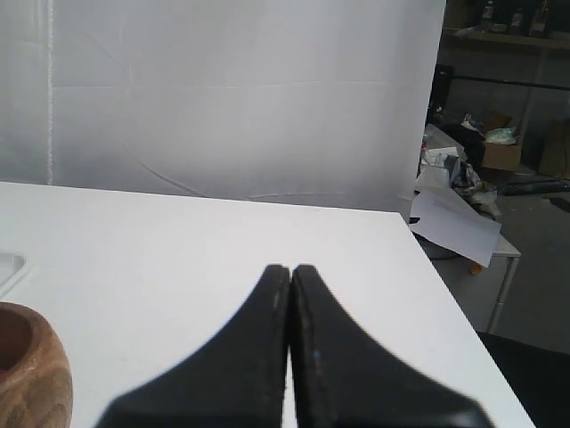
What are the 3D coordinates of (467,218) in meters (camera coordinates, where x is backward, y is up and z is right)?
(-1.099, -0.054, 0.457)

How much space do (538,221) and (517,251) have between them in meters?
2.39

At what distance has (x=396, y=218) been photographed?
2.439 feet

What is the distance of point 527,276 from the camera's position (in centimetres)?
232.7

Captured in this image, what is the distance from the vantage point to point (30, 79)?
0.75 metres

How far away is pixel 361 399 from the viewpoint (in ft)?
0.18

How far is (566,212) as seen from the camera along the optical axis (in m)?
3.28

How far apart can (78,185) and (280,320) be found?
850 mm

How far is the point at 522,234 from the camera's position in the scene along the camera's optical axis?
9.279 ft

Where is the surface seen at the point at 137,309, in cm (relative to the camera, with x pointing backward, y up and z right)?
(-45.6, -11.7, -15.1)

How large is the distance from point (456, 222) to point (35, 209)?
0.88 metres

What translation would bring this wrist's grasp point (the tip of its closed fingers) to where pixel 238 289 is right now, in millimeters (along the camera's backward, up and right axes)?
(-386, -74, -54)

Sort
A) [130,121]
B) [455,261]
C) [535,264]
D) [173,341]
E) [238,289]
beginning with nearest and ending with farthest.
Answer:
[173,341]
[238,289]
[130,121]
[455,261]
[535,264]

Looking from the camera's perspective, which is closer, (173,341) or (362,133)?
(173,341)

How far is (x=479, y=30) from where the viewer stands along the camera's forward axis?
3562 millimetres

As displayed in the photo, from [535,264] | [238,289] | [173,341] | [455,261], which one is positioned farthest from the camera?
[535,264]

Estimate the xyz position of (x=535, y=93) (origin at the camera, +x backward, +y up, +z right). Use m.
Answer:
(-3.615, 0.840, 2.057)

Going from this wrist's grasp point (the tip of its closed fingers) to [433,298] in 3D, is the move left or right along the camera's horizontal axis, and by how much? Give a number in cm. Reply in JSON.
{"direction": "right", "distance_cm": 17.8}

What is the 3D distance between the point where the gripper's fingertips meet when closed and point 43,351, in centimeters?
19.2

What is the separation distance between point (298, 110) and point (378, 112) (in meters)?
0.14

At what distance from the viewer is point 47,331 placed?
0.26 metres

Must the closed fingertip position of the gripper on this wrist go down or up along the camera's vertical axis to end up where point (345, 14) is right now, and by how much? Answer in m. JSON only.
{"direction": "up", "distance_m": 0.333}

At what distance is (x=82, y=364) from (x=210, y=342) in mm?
363

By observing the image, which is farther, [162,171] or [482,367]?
[162,171]

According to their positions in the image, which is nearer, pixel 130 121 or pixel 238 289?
pixel 238 289

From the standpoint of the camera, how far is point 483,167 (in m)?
3.59

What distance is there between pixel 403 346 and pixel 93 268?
1.162ft
